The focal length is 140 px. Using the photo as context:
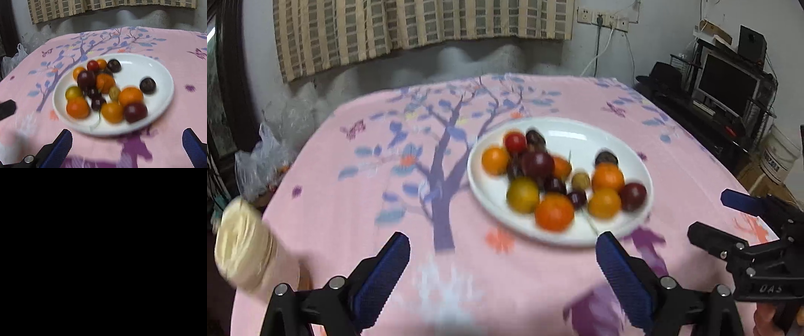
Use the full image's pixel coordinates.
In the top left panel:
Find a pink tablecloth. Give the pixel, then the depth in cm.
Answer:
(204, 113), 19.9 cm

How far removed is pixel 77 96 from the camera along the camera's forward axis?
10.63 inches

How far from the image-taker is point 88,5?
2.959 ft

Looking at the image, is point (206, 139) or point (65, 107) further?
point (65, 107)

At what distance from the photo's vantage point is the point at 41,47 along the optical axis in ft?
2.185

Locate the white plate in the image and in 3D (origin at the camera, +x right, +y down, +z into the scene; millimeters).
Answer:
(158, 77), at (122, -14, 292)

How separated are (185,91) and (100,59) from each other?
0.746ft

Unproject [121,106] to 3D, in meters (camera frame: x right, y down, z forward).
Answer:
(0.029, 0.036, 0.222)

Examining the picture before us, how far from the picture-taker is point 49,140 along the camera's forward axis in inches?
9.24

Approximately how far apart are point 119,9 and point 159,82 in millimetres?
886

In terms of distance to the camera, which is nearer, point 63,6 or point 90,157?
point 90,157

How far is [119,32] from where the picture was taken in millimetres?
588

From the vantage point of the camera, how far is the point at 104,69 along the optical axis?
0.335 metres

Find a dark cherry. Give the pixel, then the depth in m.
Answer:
[98, 103], 0.254 m

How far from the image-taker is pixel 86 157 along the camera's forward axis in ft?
0.645

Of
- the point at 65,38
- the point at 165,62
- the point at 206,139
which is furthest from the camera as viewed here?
the point at 65,38

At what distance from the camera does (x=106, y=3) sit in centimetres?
84.7

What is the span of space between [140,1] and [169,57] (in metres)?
0.660

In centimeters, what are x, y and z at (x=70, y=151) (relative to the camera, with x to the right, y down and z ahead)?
(-5.9, 11.2, 20.9)

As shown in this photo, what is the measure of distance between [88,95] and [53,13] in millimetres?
1109
